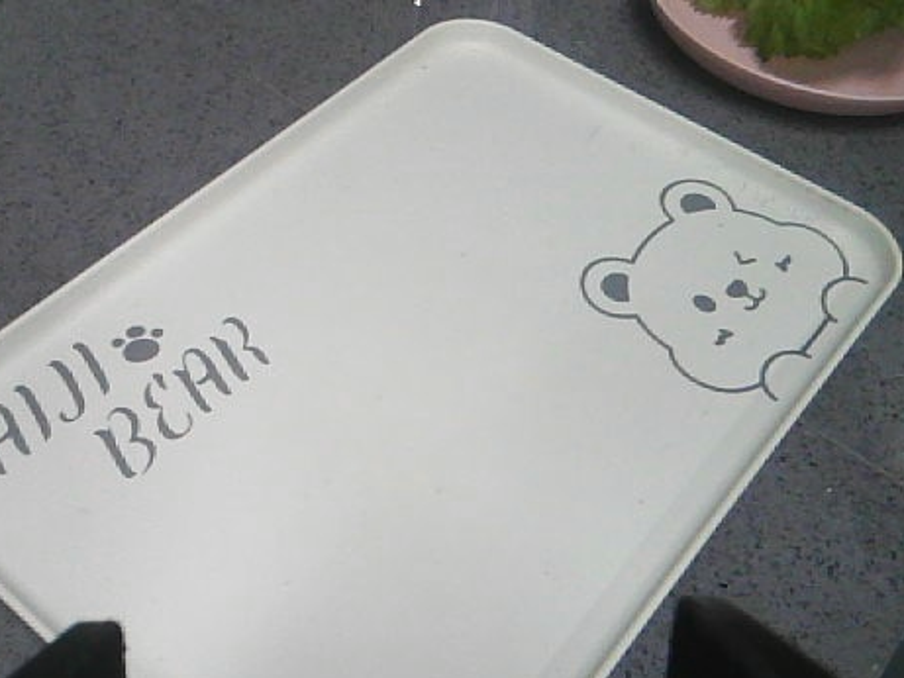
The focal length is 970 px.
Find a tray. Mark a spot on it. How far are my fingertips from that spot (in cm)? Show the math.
Where the fingertips would meet: pixel (393, 670), depth ≈ 12.0 cm
Tray: pixel (385, 432), depth ≈ 38.6 cm
Ahead = object depth - fingertip depth = 38.6 - 12.0 = 26.6 cm
Right of the fingertips ≈ -0.3 cm
Down from the fingertips ≈ -2.9 cm
Distance = √(ahead² + right² + down²) = √(26.6² + (-0.3)² + (-2.9)²) = 26.8 cm
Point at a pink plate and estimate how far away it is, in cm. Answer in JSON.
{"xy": [891, 73], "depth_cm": 51.9}
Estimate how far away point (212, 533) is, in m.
0.359
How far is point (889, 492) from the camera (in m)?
0.382
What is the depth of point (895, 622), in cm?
35.3
